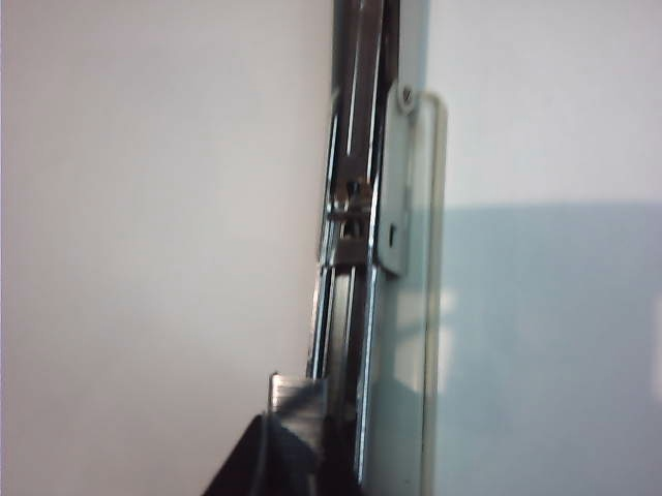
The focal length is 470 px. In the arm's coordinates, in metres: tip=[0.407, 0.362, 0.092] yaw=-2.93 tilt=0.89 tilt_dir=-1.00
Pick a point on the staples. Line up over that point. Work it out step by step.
Staples: at (297, 397)
Where the gripper would land: (292, 429)
Offset right in the image: about 0.001 m
Offset up in the image: about 0.006 m
Image right, in the arm's axes = (cos(yaw), sin(yaw)) = (cos(-2.93), sin(-2.93)) = (-0.978, -0.210)
Image up, in the arm's axes = (-sin(yaw), cos(yaw)) = (0.210, -0.978)
Move = offset right * image right + offset up * image up = 0.001 * (-0.978, -0.210) + 0.006 * (0.210, -0.978) = (0.000, -0.006) m
Goal = tip + move = (0.407, 0.362) + (0.000, -0.006) = (0.407, 0.356) m
Length of the move = sqrt(0.000^2 + (-0.006)^2) = 0.006 m
Lined up before moving (within 0.02 m)? 0.006 < 0.02, so yes
